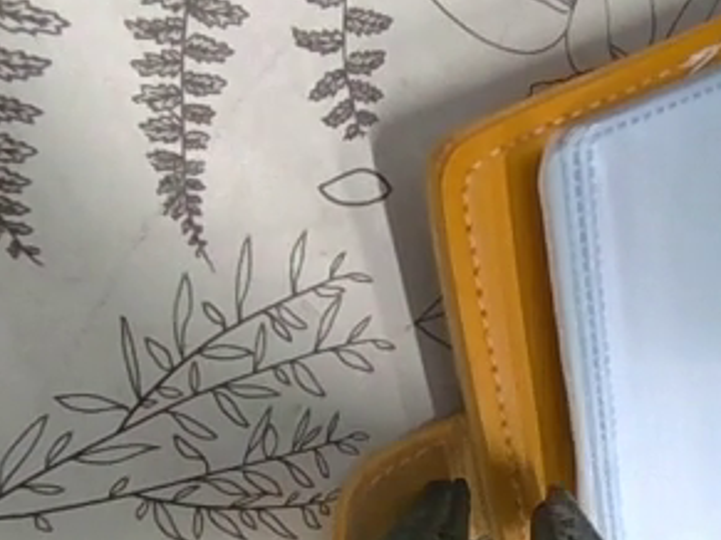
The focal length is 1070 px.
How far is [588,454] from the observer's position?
0.145 m

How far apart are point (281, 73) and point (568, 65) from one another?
0.040 metres

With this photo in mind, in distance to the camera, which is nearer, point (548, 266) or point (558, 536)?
point (558, 536)

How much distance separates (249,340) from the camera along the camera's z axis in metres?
0.128

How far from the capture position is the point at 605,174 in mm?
132

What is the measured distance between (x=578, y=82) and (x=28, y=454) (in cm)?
7.7

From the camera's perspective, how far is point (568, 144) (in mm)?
128

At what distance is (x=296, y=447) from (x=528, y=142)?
0.048m

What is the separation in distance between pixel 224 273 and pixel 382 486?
0.039 meters

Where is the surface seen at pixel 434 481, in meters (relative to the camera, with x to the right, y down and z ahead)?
(0.010, 0.028, 0.140)

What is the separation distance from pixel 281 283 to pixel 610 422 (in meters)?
0.051

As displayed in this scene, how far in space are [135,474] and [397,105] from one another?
5.3 cm

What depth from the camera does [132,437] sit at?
12.4 cm

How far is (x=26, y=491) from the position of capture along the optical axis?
12.0 centimetres

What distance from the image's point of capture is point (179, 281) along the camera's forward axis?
0.398 feet

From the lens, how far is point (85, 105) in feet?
0.365

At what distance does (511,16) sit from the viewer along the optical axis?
132mm

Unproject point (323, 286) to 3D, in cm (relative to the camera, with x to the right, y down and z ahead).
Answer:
(-0.4, 0.2, 13.0)

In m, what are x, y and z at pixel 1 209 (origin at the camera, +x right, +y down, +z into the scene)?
(-0.034, -0.006, 0.110)
